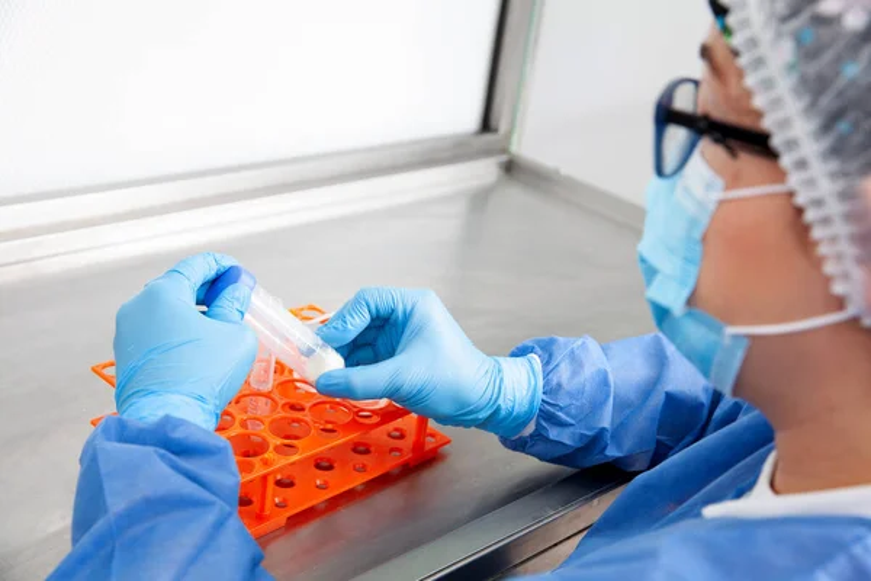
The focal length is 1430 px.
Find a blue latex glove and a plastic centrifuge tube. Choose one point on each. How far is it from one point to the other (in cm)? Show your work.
Blue latex glove: pixel (426, 363), depth ≈ 106.0 cm
Plastic centrifuge tube: pixel (279, 328), depth ≈ 108.5 cm
Difference across the image ≈ 11.4 cm
Depth difference = 108.5 − 106.0 = 2.5 cm
Straight-line distance = √(difference across the image² + depth difference²) = √(11.4² + 2.5²) = 11.7 cm
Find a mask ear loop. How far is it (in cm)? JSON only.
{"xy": [793, 326], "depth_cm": 83.8}
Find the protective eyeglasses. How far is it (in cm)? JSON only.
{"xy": [696, 128], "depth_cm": 86.7}
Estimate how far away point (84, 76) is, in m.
1.288
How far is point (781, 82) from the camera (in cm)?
79.3
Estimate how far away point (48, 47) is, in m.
1.246
